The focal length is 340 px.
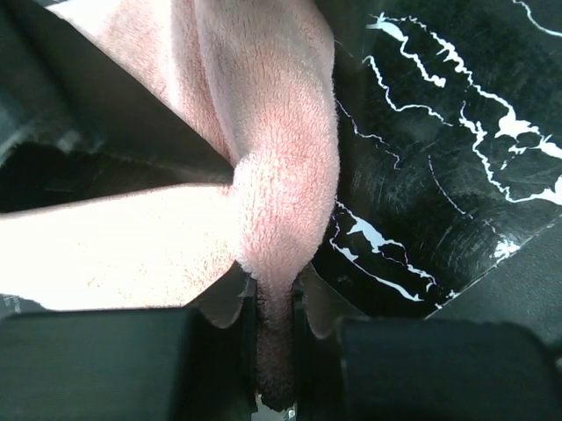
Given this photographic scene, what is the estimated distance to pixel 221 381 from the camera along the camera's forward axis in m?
0.058

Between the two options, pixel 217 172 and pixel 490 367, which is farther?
pixel 217 172

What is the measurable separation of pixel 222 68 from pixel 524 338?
0.388 ft

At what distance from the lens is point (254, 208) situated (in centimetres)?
10.8

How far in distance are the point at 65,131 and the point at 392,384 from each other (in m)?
0.064

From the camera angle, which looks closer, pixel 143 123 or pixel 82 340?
pixel 82 340

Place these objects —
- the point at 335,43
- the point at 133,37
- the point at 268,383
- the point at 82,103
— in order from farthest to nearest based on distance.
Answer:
the point at 133,37 > the point at 335,43 > the point at 268,383 > the point at 82,103

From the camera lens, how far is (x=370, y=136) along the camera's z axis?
144mm

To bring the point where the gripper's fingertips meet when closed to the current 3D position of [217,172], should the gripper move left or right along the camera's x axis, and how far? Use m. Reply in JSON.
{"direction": "left", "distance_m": 0.019}

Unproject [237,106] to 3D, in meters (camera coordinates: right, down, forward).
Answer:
(-0.015, -0.037, 0.118)

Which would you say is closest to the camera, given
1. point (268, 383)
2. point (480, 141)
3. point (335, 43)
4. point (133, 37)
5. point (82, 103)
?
point (82, 103)

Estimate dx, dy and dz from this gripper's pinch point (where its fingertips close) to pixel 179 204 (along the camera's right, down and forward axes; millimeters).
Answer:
(-46, -23, 9)

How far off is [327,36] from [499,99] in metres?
0.071

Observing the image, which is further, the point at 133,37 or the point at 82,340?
the point at 133,37

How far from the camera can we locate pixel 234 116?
0.389 ft

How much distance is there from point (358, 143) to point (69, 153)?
112 mm

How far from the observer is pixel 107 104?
0.078 metres

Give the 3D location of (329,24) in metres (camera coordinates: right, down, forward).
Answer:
(0.021, -0.085, 0.152)

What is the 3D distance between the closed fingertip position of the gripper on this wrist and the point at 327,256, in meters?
0.022

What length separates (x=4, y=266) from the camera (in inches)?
7.91

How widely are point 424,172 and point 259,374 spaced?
96 millimetres

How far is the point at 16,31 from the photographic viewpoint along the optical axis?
6.9cm

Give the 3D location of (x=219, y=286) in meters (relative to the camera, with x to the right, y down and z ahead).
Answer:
(-0.018, 0.021, 0.098)

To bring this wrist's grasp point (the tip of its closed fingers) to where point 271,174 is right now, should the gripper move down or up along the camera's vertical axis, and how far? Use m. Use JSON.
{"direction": "up", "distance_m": 0.032}

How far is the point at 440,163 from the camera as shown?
0.435 feet

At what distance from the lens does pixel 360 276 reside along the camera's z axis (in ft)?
0.474

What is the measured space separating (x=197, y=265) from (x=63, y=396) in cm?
12.5
